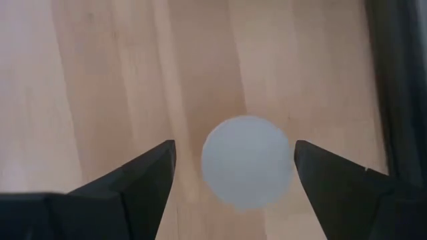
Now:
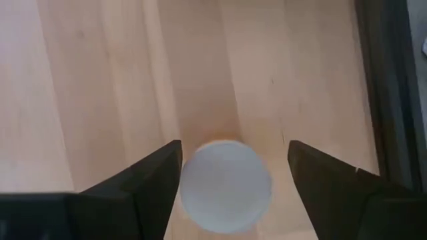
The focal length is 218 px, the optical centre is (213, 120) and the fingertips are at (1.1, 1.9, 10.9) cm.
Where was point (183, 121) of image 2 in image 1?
[190, 110]
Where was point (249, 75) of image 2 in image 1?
[256, 65]
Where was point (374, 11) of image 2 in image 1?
[384, 9]
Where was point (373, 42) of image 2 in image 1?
[382, 40]
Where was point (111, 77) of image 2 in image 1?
[119, 63]
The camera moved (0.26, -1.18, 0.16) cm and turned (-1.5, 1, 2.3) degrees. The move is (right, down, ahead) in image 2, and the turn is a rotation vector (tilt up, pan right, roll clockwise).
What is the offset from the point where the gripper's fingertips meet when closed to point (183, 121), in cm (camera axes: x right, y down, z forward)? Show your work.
In image 1: (190, 110)
Lens distortion: small
With the camera's turn undone = (190, 110) rotated by (1.5, -1, -2.3) degrees = (186, 105)
Parallax in y = 105 − 121 = -16 px
Pixels from centre = 105 − 120 = -15 px
Depth = (focal length × move down − pixels from centre × move ahead) ÷ parallax = (218 × (-1.18) − (-15) × 0.16) ÷ (-16) = (-257.24 − (-2.4)) ÷ (-16) = -254.84 ÷ (-16) = 15.9 cm
Right of the camera = (x − centre x) × depth ÷ focal length = (183 − 213) × 15.9 ÷ 218 = -2.2 cm
Down from the camera = (y − centre y) × depth ÷ focal length = (121 − 120) × 15.9 ÷ 218 = 0.1 cm
From the fingertips = (right, down, depth) − fingertips = (-2.2, 0.1, 15.9) − (1.1, 1.9, 10.9) = (-3.3, -1.8, 5.0) cm
Between the fingers? no
